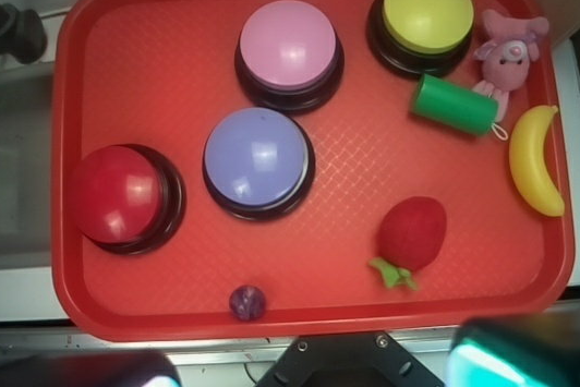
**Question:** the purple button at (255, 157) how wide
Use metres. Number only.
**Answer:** 0.079

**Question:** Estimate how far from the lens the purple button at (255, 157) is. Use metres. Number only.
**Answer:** 0.249

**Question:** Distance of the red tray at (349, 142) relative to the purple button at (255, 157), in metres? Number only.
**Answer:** 0.081

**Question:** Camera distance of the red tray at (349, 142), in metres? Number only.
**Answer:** 0.288

